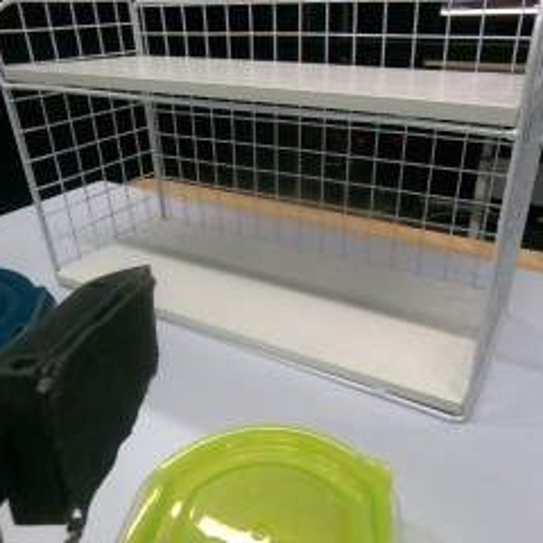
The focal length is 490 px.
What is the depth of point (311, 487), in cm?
21.0
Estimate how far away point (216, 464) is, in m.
0.218
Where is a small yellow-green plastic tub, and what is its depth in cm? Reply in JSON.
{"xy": [265, 487], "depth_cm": 21.0}
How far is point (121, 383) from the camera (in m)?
0.081
